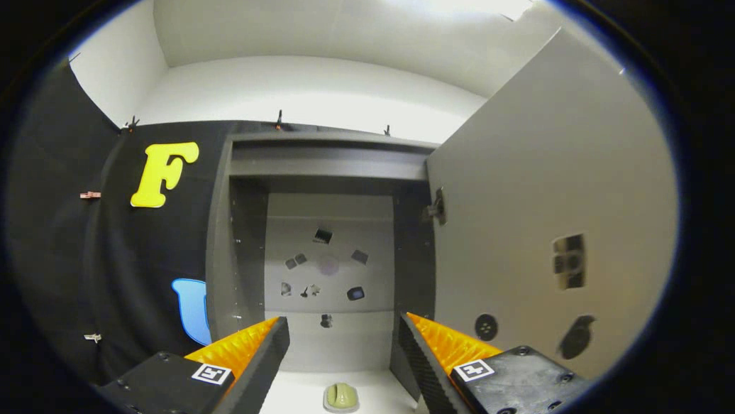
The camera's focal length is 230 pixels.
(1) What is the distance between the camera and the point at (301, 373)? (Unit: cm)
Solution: Around 46.4 cm.
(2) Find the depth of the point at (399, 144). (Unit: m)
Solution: I'd estimate 0.396 m.
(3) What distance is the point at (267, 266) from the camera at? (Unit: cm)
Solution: 53.9 cm, roughly.
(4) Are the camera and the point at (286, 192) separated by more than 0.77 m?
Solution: nope
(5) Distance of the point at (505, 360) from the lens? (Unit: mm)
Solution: The point at (505, 360) sits about 62 mm away.
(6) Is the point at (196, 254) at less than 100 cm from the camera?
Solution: yep
